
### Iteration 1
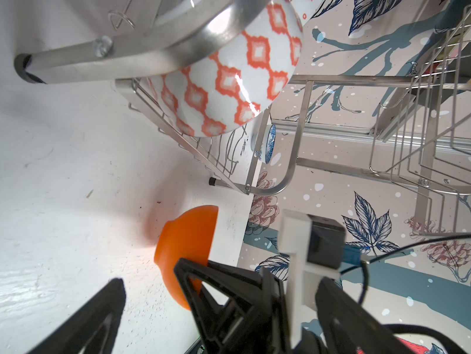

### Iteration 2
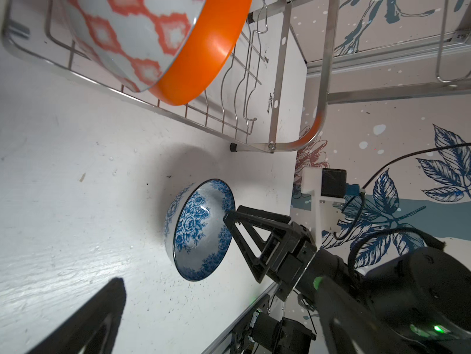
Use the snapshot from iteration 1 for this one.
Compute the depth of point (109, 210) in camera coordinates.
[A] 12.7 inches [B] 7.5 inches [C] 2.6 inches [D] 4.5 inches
[B] 7.5 inches
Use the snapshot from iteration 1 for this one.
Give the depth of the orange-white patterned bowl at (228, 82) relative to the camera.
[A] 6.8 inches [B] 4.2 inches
[B] 4.2 inches
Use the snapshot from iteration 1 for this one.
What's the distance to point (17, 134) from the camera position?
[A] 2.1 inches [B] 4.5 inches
[B] 4.5 inches
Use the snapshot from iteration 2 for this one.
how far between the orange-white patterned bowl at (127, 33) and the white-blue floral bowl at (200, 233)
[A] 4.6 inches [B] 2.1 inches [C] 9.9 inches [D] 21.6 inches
[C] 9.9 inches
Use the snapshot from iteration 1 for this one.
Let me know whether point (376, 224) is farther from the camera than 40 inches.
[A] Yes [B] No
[B] No
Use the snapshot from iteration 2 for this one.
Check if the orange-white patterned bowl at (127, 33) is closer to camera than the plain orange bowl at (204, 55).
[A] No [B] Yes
[B] Yes
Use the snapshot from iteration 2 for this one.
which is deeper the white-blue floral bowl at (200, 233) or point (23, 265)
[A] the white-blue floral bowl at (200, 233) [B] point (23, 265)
[A] the white-blue floral bowl at (200, 233)
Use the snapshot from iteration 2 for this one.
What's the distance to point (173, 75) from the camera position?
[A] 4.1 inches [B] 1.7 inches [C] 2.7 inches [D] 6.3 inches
[A] 4.1 inches
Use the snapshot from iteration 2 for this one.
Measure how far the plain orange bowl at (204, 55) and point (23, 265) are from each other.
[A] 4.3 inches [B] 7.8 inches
[B] 7.8 inches
